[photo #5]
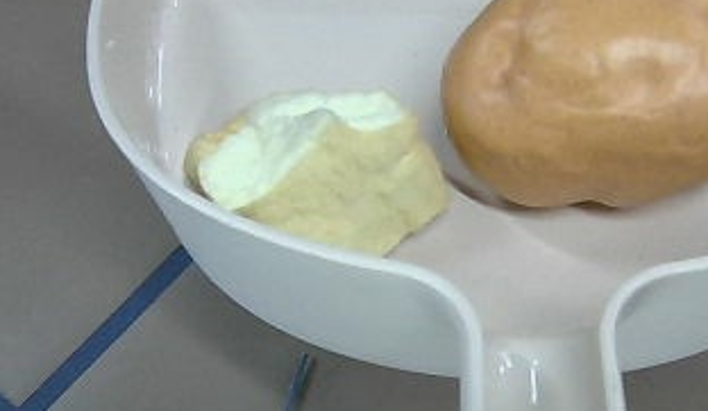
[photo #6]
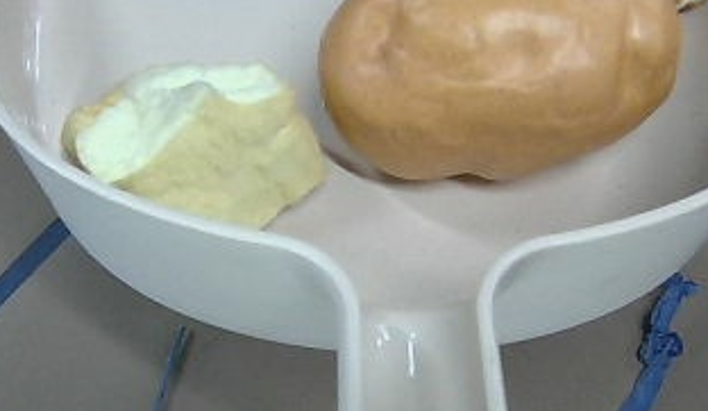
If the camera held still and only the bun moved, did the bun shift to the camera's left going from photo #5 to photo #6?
yes
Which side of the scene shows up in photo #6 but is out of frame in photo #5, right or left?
right
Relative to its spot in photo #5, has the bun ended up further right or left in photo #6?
left
